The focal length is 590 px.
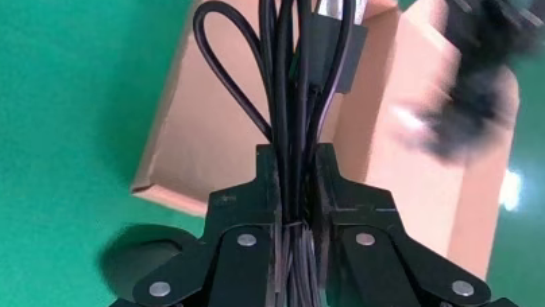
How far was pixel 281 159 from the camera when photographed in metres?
0.14

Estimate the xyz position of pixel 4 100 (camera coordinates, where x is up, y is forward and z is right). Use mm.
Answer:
(39, 428, -197)

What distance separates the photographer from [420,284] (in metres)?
0.10

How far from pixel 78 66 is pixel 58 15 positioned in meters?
0.04

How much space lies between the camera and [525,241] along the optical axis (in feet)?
2.21

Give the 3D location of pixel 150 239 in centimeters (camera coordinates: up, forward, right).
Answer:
(-6.9, 47.2, -9.9)

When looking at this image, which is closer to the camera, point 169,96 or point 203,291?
point 203,291

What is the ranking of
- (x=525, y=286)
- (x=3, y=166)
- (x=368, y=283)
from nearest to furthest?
(x=368, y=283)
(x=3, y=166)
(x=525, y=286)

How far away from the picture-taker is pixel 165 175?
47.8 centimetres

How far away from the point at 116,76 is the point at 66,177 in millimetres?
90

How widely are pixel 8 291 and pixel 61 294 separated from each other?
0.04 meters

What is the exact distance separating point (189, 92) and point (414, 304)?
0.42 metres

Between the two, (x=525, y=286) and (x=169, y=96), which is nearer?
(x=169, y=96)

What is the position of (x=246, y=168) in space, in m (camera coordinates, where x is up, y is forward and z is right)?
(-0.014, 0.515, -0.023)

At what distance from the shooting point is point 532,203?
68.7 cm

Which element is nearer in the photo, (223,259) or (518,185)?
(223,259)

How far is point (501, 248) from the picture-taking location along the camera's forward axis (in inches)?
25.80

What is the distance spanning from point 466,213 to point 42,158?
41.2 cm

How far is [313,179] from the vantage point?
0.467 ft

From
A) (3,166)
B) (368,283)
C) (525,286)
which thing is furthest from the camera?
(525,286)

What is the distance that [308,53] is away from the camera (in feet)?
0.47

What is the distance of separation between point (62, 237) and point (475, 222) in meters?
0.40

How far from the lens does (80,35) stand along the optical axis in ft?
1.50
